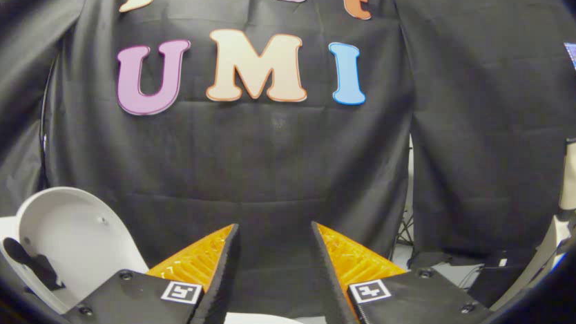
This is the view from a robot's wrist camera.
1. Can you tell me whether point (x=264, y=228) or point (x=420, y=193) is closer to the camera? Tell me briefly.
Point (x=264, y=228) is nearer the lens.
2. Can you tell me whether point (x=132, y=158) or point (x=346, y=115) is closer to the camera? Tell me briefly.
Point (x=132, y=158) is nearer the lens.
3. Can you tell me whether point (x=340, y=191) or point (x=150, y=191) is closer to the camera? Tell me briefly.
Point (x=150, y=191) is nearer the lens.
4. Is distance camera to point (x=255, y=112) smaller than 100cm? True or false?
True
